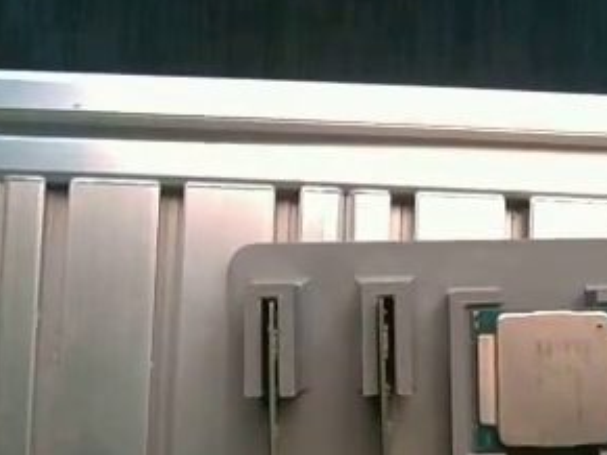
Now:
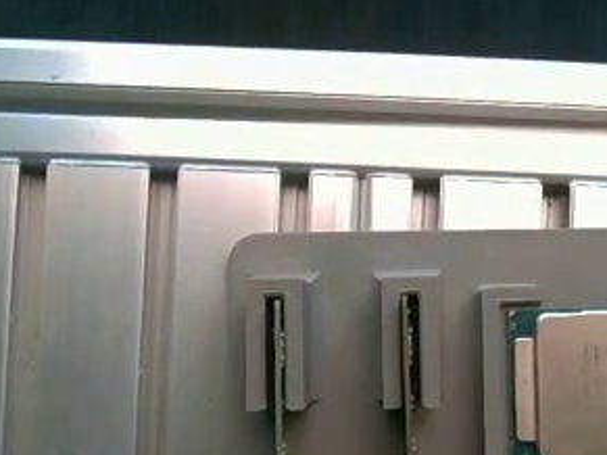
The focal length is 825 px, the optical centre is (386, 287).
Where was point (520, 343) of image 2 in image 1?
[483, 339]
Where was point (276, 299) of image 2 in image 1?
[270, 301]
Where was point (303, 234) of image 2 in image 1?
[294, 244]
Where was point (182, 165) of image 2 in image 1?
[188, 183]
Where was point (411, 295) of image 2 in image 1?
[387, 297]
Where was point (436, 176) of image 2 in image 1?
[412, 192]
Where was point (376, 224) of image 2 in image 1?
[359, 235]
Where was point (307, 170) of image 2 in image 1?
[298, 187]
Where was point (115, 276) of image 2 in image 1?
[130, 280]
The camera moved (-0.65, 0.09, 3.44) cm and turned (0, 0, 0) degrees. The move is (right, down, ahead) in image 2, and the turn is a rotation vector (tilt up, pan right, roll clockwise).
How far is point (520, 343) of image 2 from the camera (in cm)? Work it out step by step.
Same point in image 1: (483, 339)
Lens distortion: small
Corrected for the turn = (483, 339) rotated by (0, 0, 0) degrees = (483, 339)
Disparity in x = 483 - 520 = -37 px
Pixels from centre = 483 - 386 = 97 px
Depth = (focal length * move right - pixels from centre * move ahead) / disparity = (825 * (-0.65) - 97 * 3.44) / (-37) = (-536.25 - 333.68) / (-37) = -869.93 / (-37) = 23.5 cm
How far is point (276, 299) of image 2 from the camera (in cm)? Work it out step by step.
Same point in image 1: (270, 301)
Lens distortion: small
Corrected for the turn = (270, 301) rotated by (0, 0, 0) degrees = (270, 301)
Disparity in x = 270 - 276 = -6 px, too small to triangulate
Depth by eye ≈ 22.0 cm
